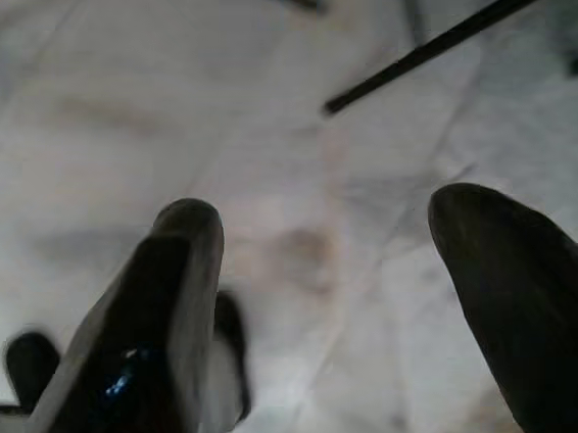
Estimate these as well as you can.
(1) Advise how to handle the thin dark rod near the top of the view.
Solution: Approach it slowly and avoid knocking it, since it may be part of something larger that is out of view.
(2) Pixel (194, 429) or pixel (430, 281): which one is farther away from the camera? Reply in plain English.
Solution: Out of pixel (194, 429) and pixel (430, 281), the one further from the camera is pixel (430, 281).
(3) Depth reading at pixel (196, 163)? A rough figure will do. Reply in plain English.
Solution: As far as I can tell, pixel (196, 163) is 0.64 meters from the camera.
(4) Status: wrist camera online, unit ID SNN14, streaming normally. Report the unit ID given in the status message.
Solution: The unit ID is SNN14.
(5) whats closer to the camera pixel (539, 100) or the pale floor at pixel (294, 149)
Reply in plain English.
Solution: The nearer to the camera, of pixel (539, 100) and the pale floor at pixel (294, 149), is the pale floor at pixel (294, 149).
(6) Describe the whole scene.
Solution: The view looks down at a pale, mottled floor with faint lines and brownish patches. Two dark gripper fingers reach in from the lower left and the right, and thin dark rods show near the top. More dark, blurry shapes sit at the lower left.
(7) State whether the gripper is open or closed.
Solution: The gripper is open, with a wide gap between its two fingers.
